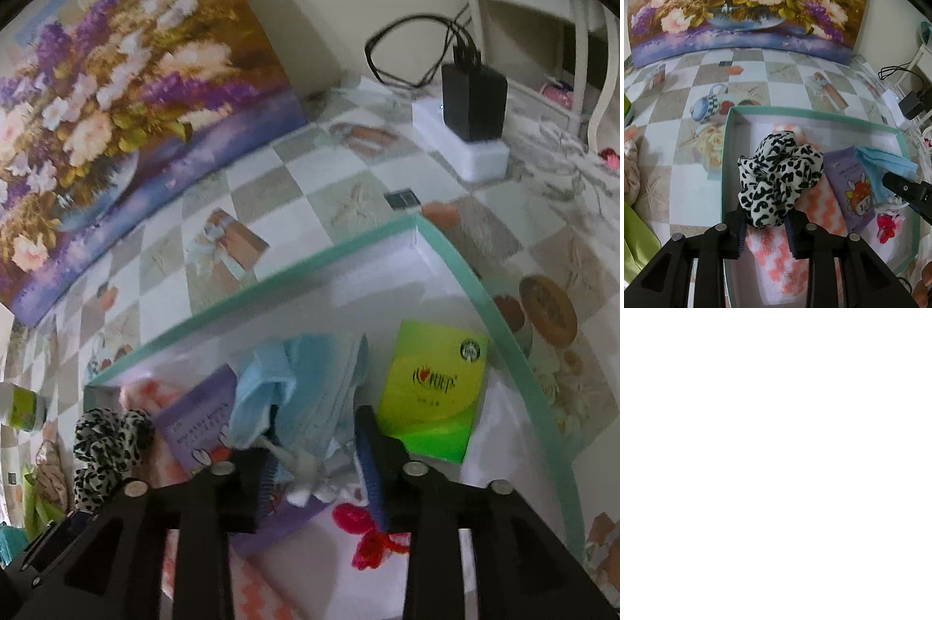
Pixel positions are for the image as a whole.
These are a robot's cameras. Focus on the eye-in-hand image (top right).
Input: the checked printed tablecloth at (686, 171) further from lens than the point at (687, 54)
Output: no
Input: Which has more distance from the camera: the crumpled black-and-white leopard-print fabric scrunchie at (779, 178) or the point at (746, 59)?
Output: the point at (746, 59)
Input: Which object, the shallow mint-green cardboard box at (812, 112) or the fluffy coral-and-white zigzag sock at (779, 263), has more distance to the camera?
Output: the shallow mint-green cardboard box
